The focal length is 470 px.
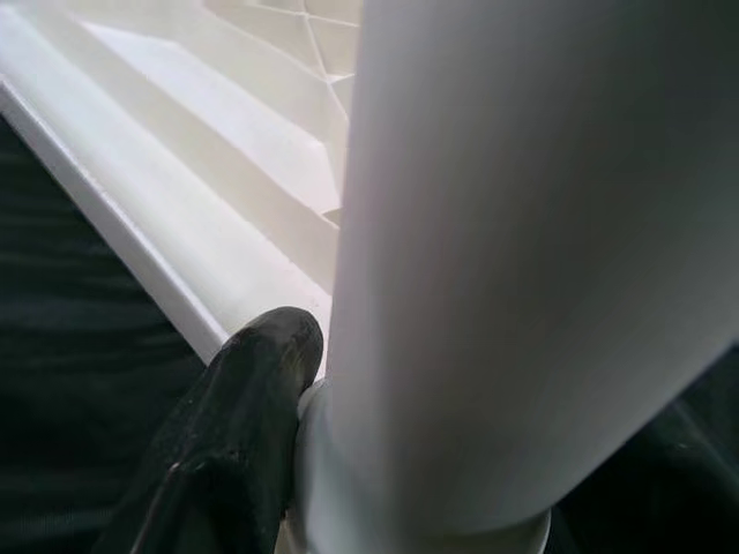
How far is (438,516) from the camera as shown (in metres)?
0.060

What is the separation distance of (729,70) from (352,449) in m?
0.057

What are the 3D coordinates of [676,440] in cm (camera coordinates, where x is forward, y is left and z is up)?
(6.0, -4.0, -2.2)

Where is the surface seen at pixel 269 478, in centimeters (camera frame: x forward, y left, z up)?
(6.0, 1.3, -2.7)

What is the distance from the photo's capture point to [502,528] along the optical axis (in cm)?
6.1

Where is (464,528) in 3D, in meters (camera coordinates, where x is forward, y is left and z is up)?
(0.060, -0.012, -0.033)

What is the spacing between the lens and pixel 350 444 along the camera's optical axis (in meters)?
0.061

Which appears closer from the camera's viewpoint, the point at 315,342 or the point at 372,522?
the point at 372,522

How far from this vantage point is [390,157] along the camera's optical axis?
0.165ft

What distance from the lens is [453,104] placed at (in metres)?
0.045

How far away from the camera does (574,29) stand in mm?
39

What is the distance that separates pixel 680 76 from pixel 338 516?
6.5 cm

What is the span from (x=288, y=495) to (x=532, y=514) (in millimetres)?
34

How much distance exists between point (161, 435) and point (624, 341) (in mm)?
59

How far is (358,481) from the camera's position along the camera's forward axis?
2.43 inches

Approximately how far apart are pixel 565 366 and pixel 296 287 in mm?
117

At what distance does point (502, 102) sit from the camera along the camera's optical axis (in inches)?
1.70

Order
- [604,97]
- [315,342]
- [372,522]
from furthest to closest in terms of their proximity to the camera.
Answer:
1. [315,342]
2. [372,522]
3. [604,97]

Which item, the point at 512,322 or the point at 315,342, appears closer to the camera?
the point at 512,322

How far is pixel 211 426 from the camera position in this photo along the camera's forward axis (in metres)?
0.058

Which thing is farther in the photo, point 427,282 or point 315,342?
point 315,342

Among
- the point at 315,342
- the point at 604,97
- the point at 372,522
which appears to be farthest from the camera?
the point at 315,342
